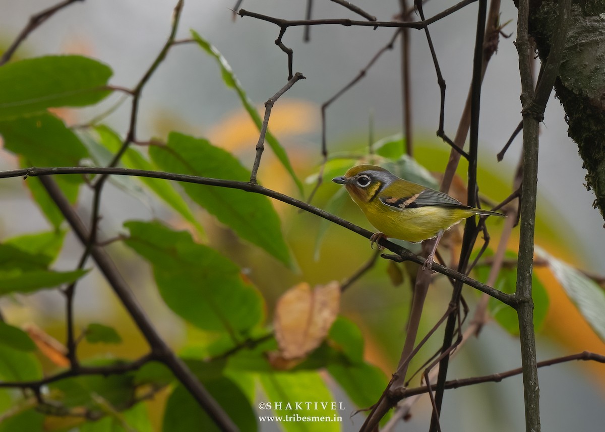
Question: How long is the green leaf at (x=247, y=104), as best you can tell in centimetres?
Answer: Approx. 11.8 cm

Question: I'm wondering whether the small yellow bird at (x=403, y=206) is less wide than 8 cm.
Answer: Yep

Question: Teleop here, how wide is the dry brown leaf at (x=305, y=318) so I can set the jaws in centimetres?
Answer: Approx. 3.9 cm

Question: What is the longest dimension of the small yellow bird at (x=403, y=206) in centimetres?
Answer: Approx. 11.8 cm

